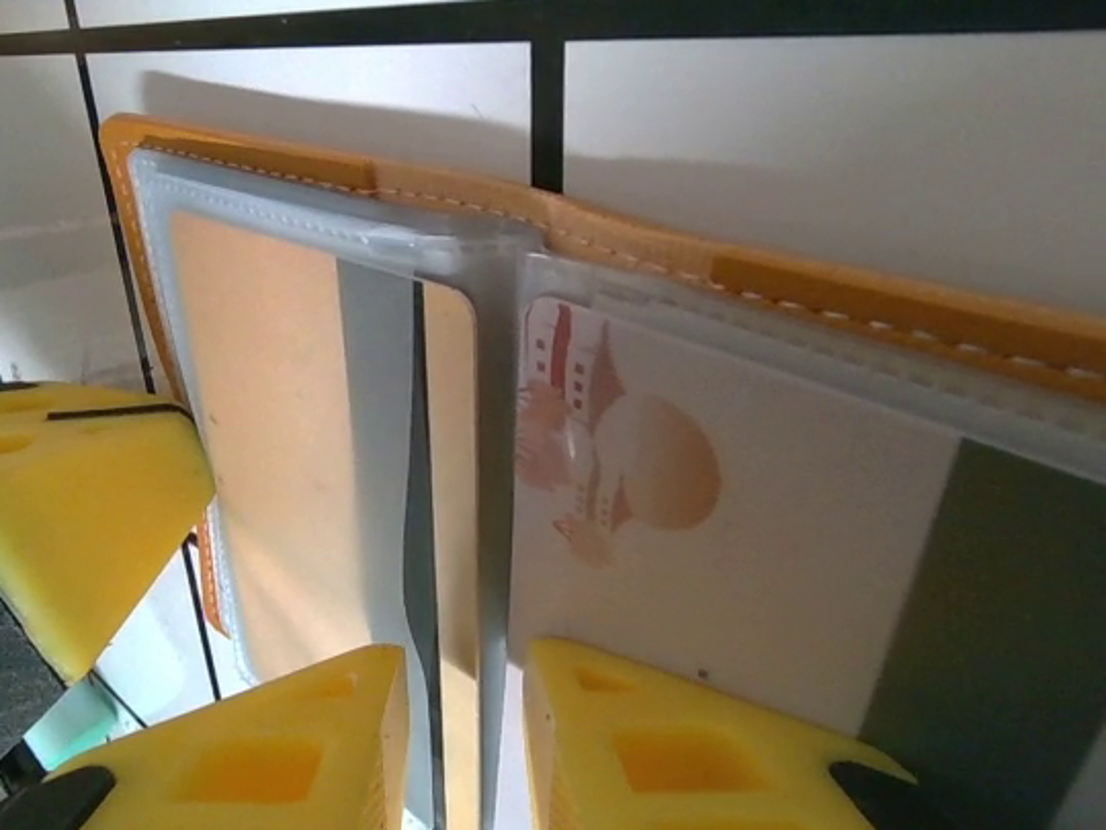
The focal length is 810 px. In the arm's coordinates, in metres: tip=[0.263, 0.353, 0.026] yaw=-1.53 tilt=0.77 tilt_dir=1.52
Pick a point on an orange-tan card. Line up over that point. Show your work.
Orange-tan card: at (451, 501)
Going straight down, the gripper lands at: (486, 669)
Error right in the picture ≈ -0.004 m
Error up in the picture ≈ 0.022 m
Picture right, in the arm's axes = (cos(yaw), sin(yaw)) = (cos(-1.53), sin(-1.53)) = (0.041, -0.999)
Picture up, in the arm's axes = (-sin(yaw), cos(yaw)) = (0.999, 0.041)
Move = error right · picture right + error up · picture up = -0.004 · (0.041, -0.999) + 0.022 · (0.999, 0.041) = (0.022, 0.005) m
Target = tip + move = (0.263, 0.353) + (0.022, 0.005) = (0.285, 0.358) m
Distance to move = √(0.022² + 0.005²) = 0.023 m
Lined up before the move (within 0.02 m)? 0.023 ≥ 0.02, so no
